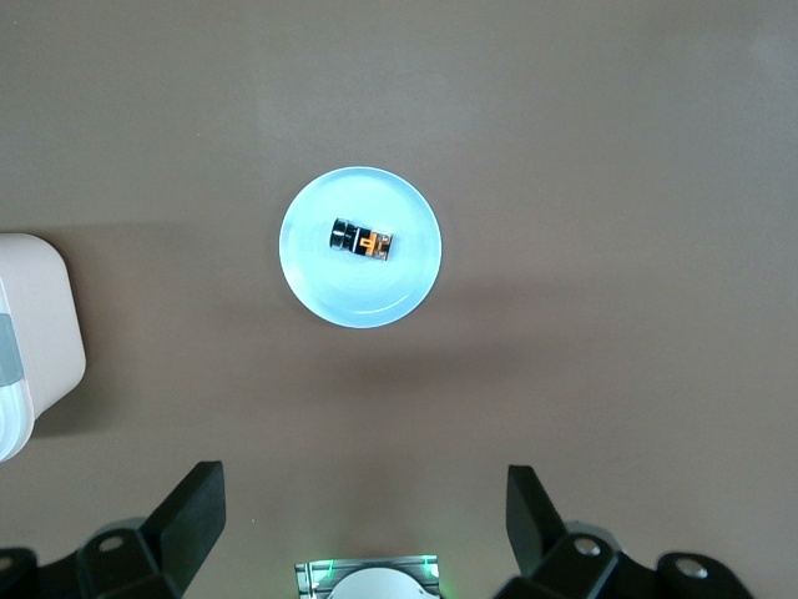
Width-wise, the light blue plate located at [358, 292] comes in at 7.2 inches.
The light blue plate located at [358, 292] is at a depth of 22.8 inches.
